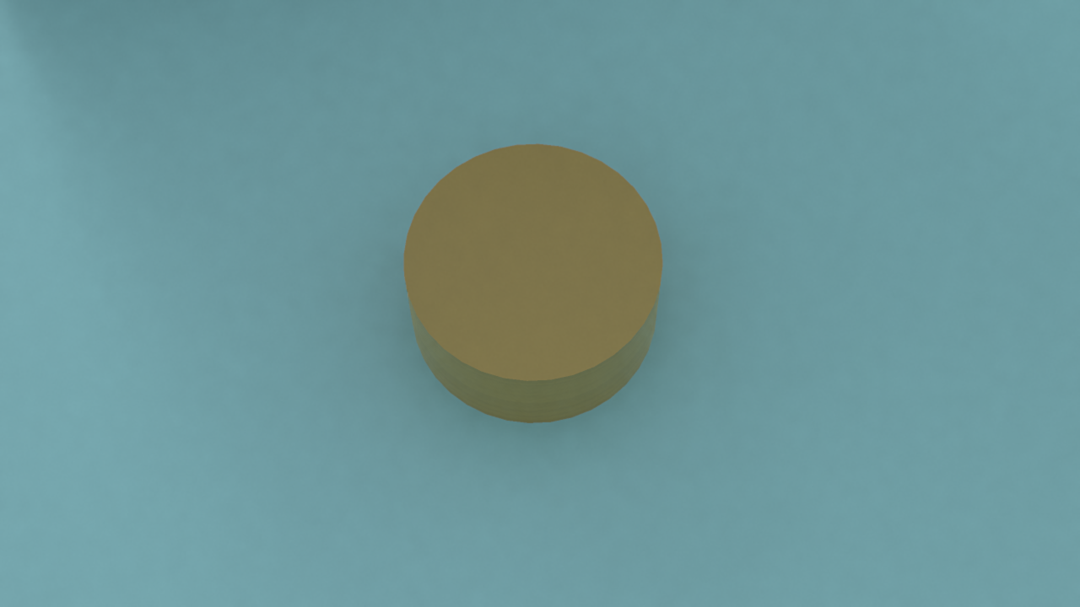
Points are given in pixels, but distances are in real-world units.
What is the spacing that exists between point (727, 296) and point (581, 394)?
0.117 ft

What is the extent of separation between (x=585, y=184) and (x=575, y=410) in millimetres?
39

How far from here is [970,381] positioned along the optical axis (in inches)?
13.31

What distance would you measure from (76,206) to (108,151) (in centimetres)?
1.2

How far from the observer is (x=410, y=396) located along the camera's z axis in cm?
33.8

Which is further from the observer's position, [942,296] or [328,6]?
[328,6]

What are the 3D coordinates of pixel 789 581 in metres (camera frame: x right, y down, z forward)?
(0.042, 0.046, 0.325)

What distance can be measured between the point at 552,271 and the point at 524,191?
0.01 m

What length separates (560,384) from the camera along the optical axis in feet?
1.05

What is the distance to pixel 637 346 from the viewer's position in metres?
0.33

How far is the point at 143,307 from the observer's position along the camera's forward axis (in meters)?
0.34

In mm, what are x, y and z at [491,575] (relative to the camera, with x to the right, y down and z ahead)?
(-8, 45, 325)

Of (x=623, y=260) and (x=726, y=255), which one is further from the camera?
(x=726, y=255)

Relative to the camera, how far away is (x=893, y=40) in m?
0.36

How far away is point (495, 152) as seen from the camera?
0.33 meters

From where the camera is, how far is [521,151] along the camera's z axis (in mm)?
332
